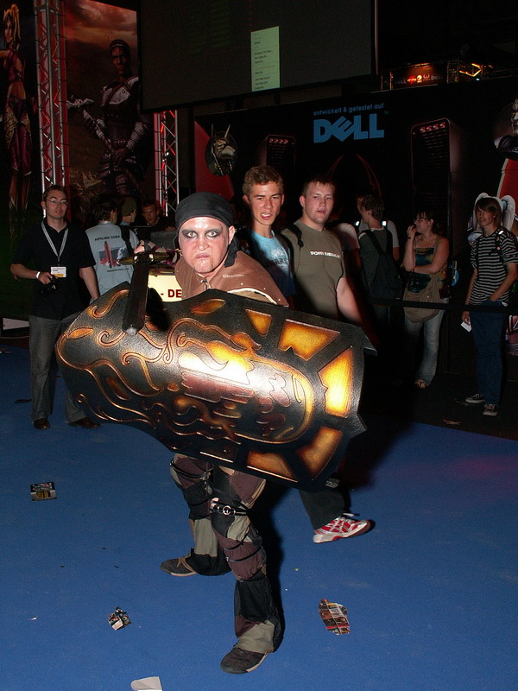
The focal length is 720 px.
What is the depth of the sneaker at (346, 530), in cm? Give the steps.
Edges: (313, 535), (372, 522)
Physical size across the view ~ 30.2 cm
Size in the image = sqrt((372 - 313)**2 + (535 - 522)**2) = 60 px
Depth = focal length * physical size / size in the image = 720 * 30.2 / 60 = 362.4 cm
